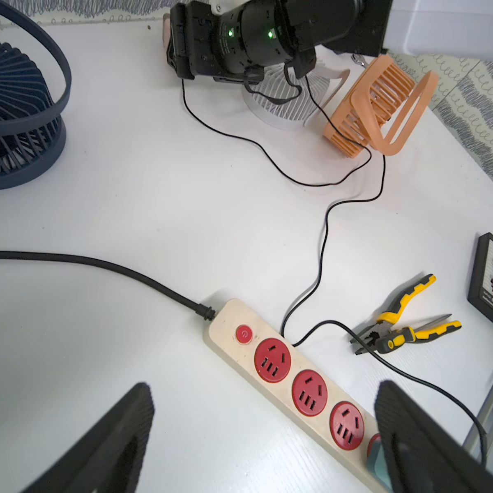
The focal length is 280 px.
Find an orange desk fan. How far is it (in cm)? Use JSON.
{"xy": [375, 98], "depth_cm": 37.7}
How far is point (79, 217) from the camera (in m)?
0.286
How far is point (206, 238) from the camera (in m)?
0.323
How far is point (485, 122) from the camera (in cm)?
59.0
